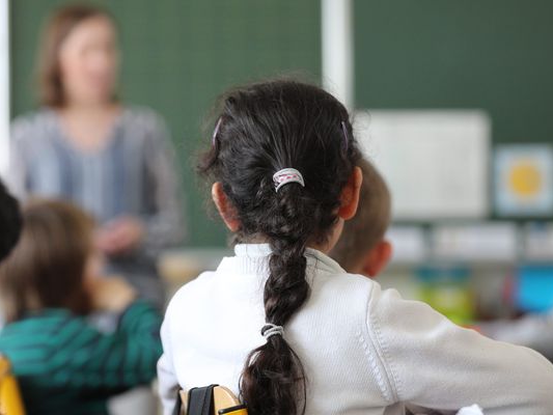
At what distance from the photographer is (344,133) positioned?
2537mm

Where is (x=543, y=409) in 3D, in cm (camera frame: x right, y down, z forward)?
(35, 26, 244)

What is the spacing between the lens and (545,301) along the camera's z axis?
955cm

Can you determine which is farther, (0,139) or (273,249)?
(0,139)

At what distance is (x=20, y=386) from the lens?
390 cm

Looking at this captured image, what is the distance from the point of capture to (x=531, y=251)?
9601 mm

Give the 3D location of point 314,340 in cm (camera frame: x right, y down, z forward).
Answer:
(5, 17, 238)

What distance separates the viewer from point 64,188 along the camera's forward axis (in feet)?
24.2

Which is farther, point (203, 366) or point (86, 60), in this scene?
point (86, 60)

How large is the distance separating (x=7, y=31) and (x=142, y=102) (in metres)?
0.77

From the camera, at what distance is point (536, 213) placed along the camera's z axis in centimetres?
976

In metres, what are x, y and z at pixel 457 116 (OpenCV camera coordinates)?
(0.94, -0.47, 9.70)

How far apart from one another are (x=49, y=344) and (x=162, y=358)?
1.05 meters

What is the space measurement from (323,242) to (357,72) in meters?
6.98

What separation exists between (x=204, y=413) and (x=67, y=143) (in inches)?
199

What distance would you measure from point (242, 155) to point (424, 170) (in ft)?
24.4

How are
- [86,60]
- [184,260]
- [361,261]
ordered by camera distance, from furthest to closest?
1. [184,260]
2. [86,60]
3. [361,261]

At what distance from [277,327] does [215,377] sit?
193 mm

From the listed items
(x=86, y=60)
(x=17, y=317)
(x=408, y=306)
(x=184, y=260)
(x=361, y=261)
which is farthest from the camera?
(x=184, y=260)

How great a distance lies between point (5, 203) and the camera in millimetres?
3375

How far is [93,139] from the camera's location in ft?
24.5

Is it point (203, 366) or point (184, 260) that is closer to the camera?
point (203, 366)

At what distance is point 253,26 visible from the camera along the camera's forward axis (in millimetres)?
9383
